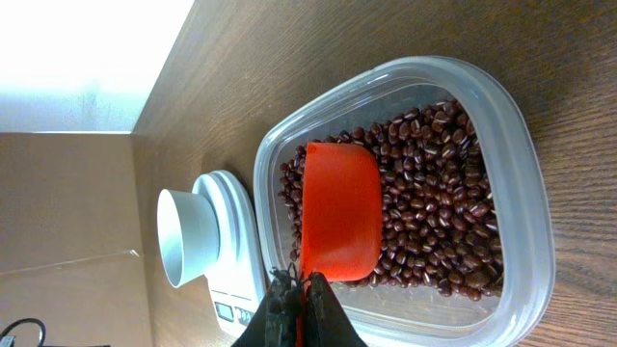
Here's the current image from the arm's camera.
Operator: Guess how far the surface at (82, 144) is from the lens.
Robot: 103 cm
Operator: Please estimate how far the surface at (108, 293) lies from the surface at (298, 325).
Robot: 118 cm
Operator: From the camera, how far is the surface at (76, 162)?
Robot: 101 cm
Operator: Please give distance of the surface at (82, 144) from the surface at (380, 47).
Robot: 113 cm
